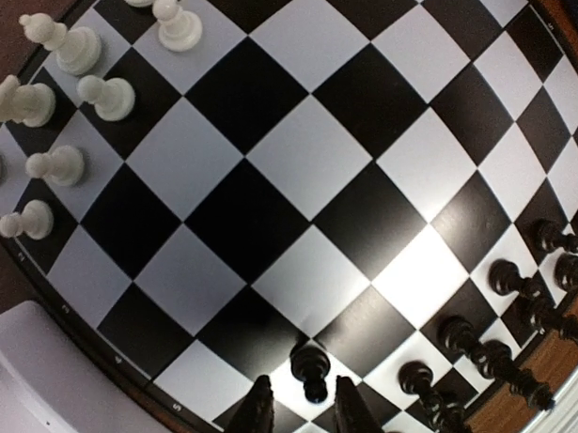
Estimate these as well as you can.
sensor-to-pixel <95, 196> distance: 10.4 cm.
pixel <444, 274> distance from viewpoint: 11.5 cm.
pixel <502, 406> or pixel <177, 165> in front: Pixel <177, 165>.
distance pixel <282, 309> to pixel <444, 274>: 6.5 cm.
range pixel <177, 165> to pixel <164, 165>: 0.5 cm.
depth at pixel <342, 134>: 10.6 cm.
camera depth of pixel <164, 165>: 10.4 cm.
